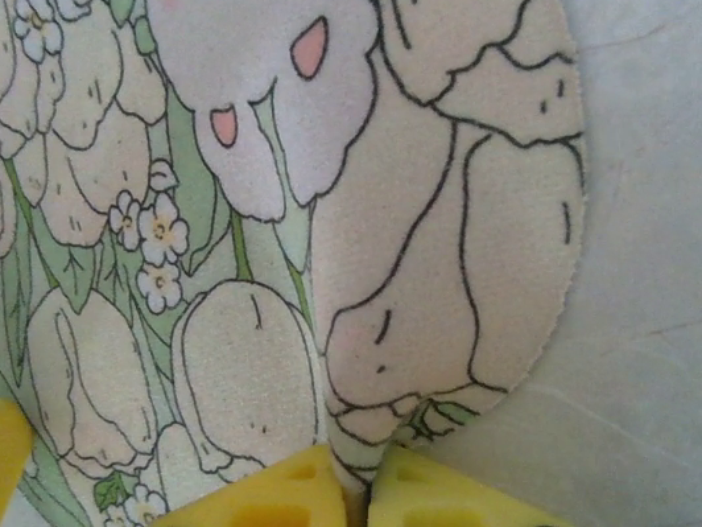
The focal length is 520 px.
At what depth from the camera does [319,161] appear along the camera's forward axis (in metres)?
0.081

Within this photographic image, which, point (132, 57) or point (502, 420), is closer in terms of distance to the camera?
point (502, 420)

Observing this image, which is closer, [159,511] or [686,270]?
[686,270]

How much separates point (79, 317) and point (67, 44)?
63mm

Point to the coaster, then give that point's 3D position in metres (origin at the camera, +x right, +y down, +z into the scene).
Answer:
(367, 197), at (0.002, -0.010, 0.076)

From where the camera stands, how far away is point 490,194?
71mm

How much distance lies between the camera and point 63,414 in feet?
0.446

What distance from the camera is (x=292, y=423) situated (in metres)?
0.099

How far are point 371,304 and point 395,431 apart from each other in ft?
0.078

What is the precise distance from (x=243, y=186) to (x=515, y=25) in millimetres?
53

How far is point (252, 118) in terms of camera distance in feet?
0.299

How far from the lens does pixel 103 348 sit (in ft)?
0.408

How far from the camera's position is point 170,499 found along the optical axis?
0.398 ft

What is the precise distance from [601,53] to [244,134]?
0.188 feet

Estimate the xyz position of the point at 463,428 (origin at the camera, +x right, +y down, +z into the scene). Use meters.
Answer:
(0.018, 0.026, 0.082)

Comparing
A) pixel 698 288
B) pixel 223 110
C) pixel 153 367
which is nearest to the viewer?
pixel 698 288

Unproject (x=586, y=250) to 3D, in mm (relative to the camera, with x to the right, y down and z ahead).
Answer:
(32, -2, 70)

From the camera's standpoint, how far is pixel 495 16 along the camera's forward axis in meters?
0.068
